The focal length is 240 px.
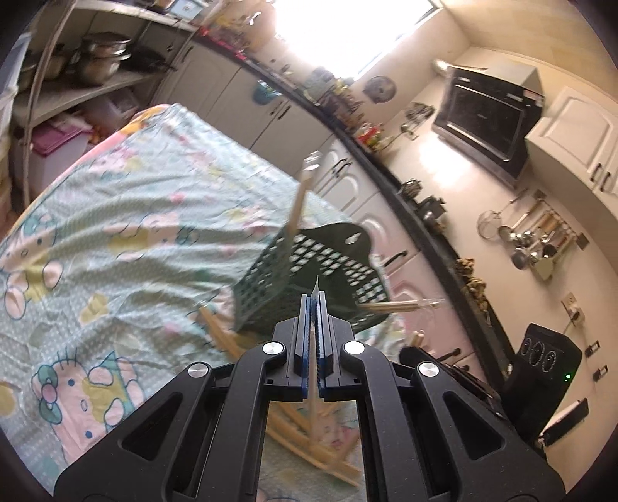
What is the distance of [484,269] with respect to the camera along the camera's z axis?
0.972 m

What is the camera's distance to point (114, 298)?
0.170 m

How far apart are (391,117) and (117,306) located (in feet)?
8.119

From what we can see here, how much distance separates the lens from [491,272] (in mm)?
935

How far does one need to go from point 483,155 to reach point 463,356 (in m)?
1.202

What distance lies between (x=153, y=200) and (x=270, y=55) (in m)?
1.967

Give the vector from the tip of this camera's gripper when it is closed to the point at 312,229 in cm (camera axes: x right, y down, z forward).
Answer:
(0.5, -5.3, 13.3)

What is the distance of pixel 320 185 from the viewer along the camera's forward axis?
144.3cm

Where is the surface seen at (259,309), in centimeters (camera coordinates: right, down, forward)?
(-4.9, 6.4, 23.3)

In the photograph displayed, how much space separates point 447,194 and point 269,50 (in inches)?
70.33

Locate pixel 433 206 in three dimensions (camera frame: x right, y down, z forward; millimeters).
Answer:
(713, -231, 1214)

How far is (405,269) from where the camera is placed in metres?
0.763

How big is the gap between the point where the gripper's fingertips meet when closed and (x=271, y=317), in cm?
13.2

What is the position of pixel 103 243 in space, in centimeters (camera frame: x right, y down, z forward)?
(-22.3, -0.4, 18.8)

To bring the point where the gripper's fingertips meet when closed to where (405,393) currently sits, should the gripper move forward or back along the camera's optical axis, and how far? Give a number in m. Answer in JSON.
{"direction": "back", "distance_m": 0.068}

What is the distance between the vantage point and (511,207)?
0.925 metres

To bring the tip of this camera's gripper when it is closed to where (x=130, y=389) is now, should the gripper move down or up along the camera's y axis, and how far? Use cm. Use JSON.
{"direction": "down", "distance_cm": 8.7}

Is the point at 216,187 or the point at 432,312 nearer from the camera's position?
the point at 216,187

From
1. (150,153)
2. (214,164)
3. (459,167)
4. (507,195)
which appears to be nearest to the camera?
(150,153)

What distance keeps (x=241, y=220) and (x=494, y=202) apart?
4.360ft

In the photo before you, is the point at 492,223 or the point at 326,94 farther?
the point at 326,94

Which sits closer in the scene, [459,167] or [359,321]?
[359,321]

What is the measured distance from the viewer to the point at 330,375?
0.070 metres

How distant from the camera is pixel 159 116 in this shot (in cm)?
40.4

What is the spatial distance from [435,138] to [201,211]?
184.1cm

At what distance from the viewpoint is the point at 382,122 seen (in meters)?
2.024

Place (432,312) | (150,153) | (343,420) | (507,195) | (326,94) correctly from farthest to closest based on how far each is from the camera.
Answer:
(326,94) → (507,195) → (432,312) → (150,153) → (343,420)
